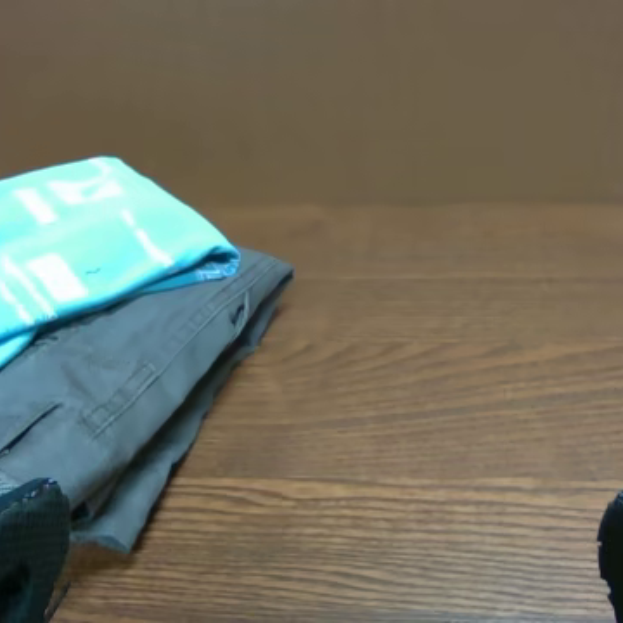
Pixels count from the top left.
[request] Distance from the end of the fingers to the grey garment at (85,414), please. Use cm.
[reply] ~19.1cm
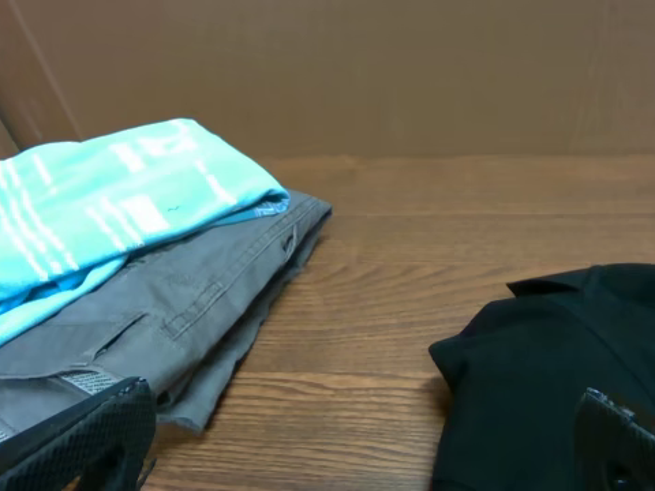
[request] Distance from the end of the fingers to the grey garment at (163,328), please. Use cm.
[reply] ~18.5cm
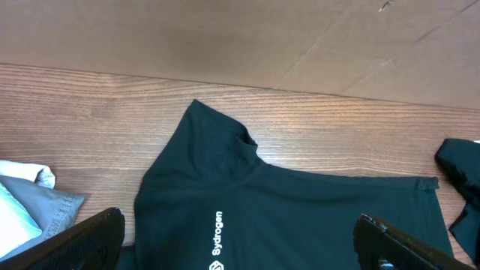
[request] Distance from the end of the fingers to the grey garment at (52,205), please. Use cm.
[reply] ~32.1cm
